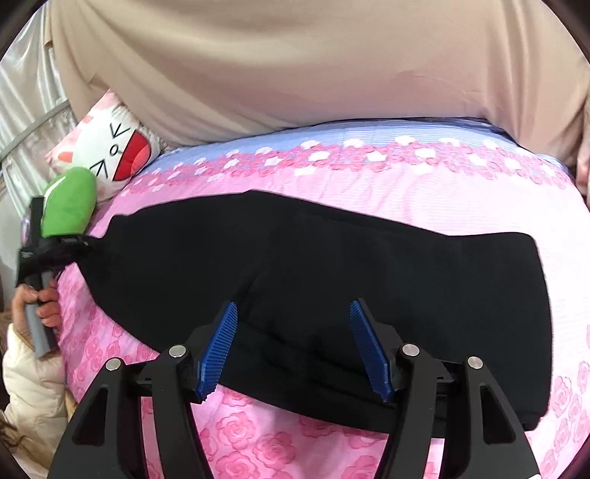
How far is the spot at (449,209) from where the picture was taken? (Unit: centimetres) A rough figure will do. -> approx. 24 cm
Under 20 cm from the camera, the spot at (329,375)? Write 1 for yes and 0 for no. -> 1
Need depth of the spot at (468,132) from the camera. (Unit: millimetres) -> approx. 356 mm
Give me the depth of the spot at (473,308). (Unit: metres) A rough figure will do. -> approx. 0.15 m
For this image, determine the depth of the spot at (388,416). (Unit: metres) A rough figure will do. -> approx. 0.11 m
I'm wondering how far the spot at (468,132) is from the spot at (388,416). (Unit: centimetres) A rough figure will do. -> approx. 52 cm
